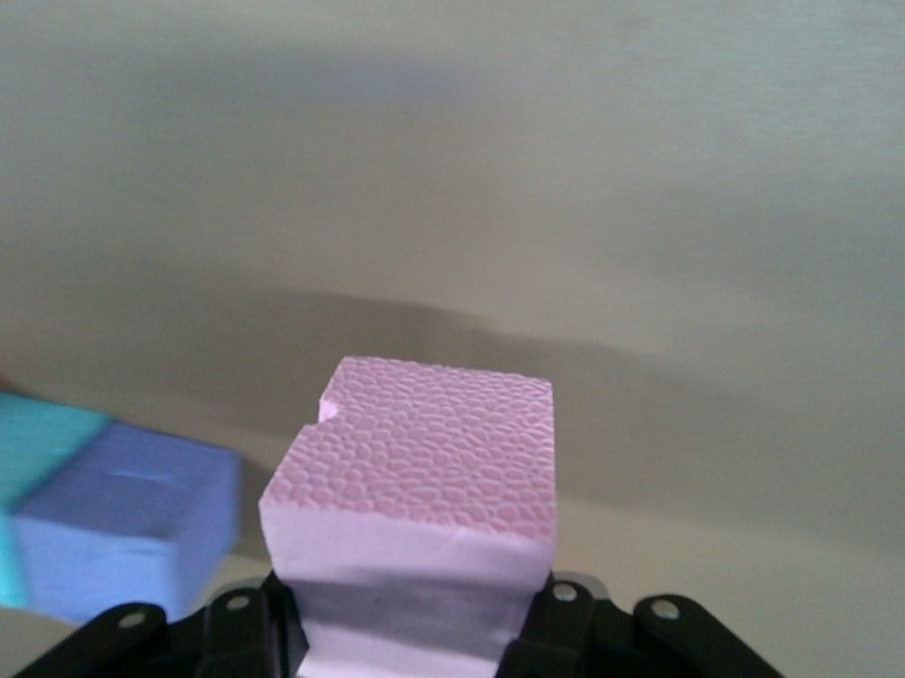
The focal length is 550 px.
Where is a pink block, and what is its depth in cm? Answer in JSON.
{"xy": [410, 504], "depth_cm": 11.0}
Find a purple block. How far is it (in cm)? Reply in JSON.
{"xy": [136, 523], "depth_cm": 21.0}
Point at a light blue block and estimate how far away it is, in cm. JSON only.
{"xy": [43, 434], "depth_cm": 23.5}
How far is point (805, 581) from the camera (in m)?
0.26
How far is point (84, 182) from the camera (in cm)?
20.3
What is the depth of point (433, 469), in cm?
11.9
